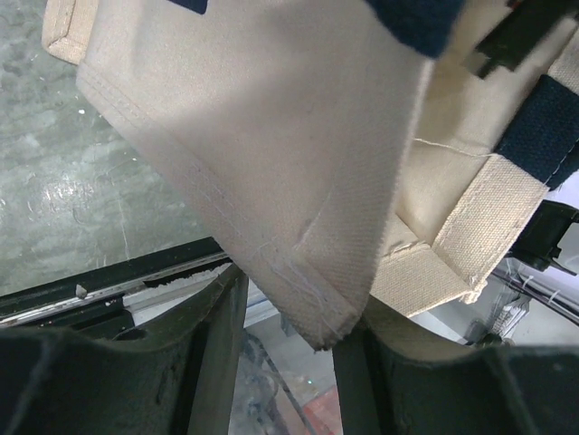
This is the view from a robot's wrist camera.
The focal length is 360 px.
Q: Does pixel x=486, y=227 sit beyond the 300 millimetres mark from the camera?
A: no
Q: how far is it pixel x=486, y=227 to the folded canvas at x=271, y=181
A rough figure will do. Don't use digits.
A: one hundred five millimetres
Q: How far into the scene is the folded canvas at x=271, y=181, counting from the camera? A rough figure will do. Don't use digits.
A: one hundred three millimetres
